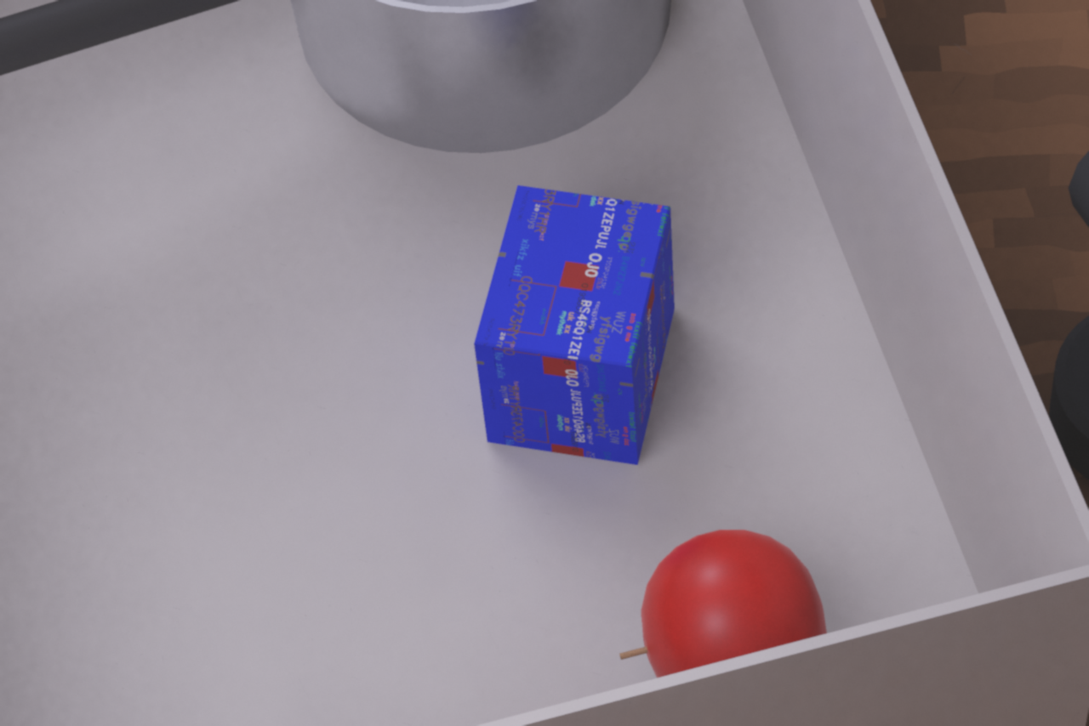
Q1. From this vantage point, how far off is the box at pixel (576,324) (feet)?
A1. Approximately 3.9ft.

Q2. From this vantage point, how far off is the point at (227,290) (feet)?
A2. Approximately 4.3ft.

Q3. From this vantage point, how far off is the point at (887,501) (feet)?
A3. Approximately 4.0ft.

Q4. From this vantage point, how far off is the point at (504,391) (feet)?
A4. Approximately 4.0ft.

Q5. From this vantage point, how far off is the point at (1062,685) (feet)?
A5. Approximately 3.5ft.

Q6. From this vantage point, how far off is the point at (271,250) (feet)?
A6. Approximately 4.3ft.

